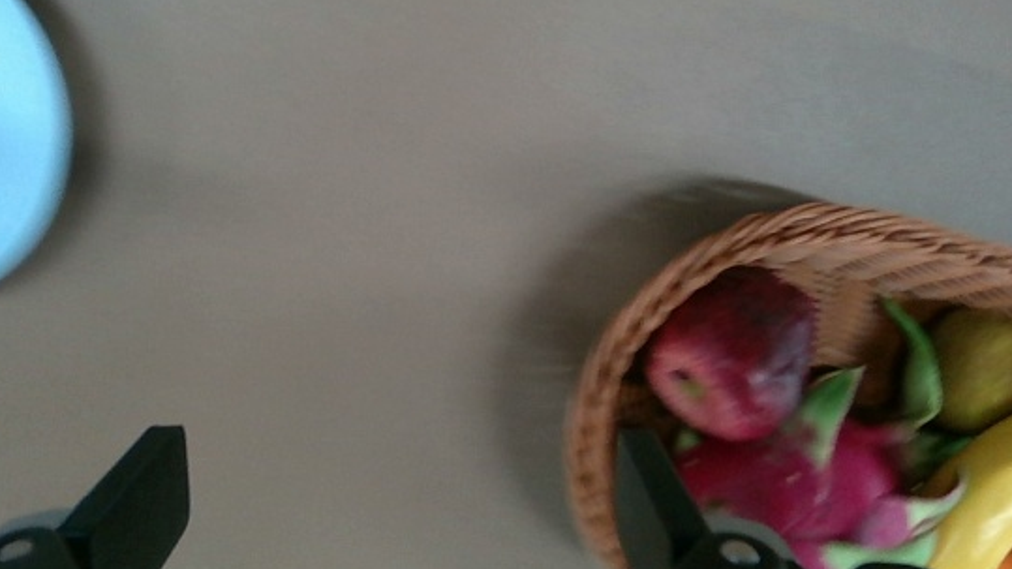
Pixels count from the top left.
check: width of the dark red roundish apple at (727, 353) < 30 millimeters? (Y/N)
N

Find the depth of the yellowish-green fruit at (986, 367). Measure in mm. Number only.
376

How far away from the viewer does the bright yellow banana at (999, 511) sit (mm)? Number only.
355

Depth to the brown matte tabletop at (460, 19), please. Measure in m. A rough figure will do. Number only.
0.38

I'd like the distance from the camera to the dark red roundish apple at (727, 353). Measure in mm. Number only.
333

